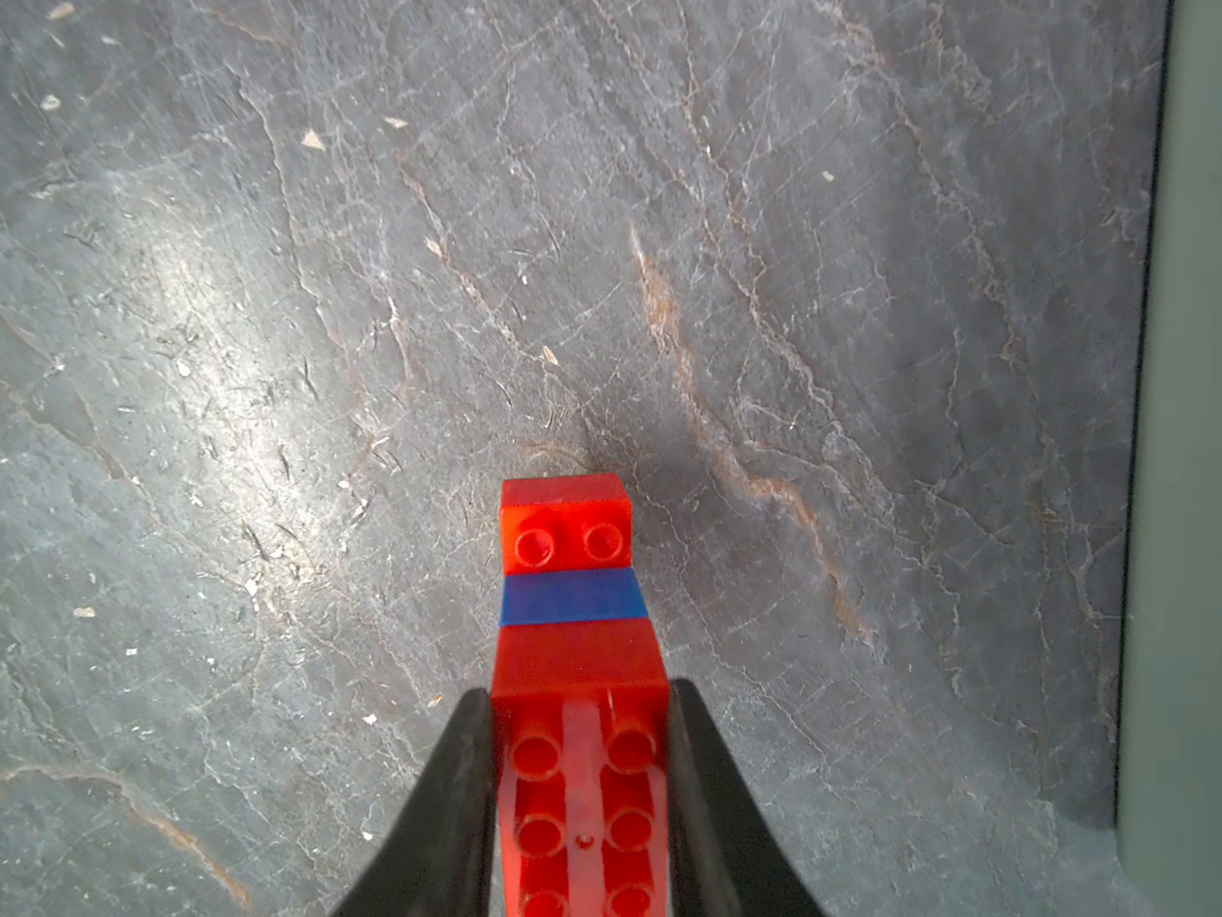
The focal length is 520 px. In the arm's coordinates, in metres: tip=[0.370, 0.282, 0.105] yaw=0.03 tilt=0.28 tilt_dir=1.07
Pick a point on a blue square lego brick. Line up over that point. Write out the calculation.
Blue square lego brick: pixel (599, 592)
Spot straight below the gripper: (579, 734)
Error right in the image ≈ 0.007 m
Error up in the image ≈ 0.015 m
Image right, in the arm's axes = (cos(yaw), sin(yaw)) = (cos(0.03), sin(0.03)) = (1.000, 0.030)
Image up, in the arm's axes = (-sin(yaw), cos(yaw)) = (-0.030, 1.000)
Move = error right × image right + error up × image up = 0.007 × (1.000, 0.030) + 0.015 × (-0.030, 1.000) = (0.007, 0.015) m
New position = tip + move = (0.370, 0.282) + (0.007, 0.015) = (0.377, 0.297) m
Distance to move = √(0.007² + 0.015²) = 0.017 m
Lined up before moving (within 0.02 m)? 0.017 < 0.02, so yes
